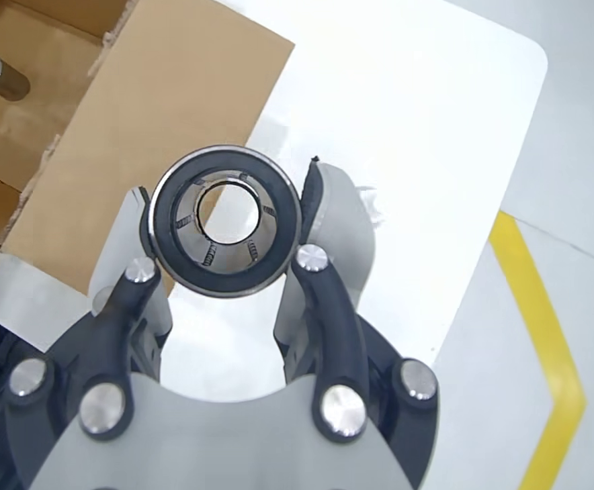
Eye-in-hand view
What's the z-distance of the metal cylinder seen at x=1, y=78 from the camera? Reply in plain English. Answer: Roughly 273 mm from the viewpoint.
What's the range from the camera to the surface at x=62, y=286? Reply in plain English. Answer: About 341 mm from the camera.
The hollow metal sleeve seen at x=224, y=221: less than 200 mm from camera? Answer: no
Find the real distance, not the image one, between the surface at x=62, y=286 and the metal cylinder seen at x=1, y=78. Reply in plain English. Answer: It's about 249 mm.
how much deeper in the frame is the surface at x=499, y=9 than the surface at x=50, y=480
Reply in plain English. Answer: Around 1014 mm, I think.
What is the depth separation between the surface at x=19, y=267 and the surface at x=554, y=341, the farther of the two? Reply in plain English. Answer: Something like 736 mm.
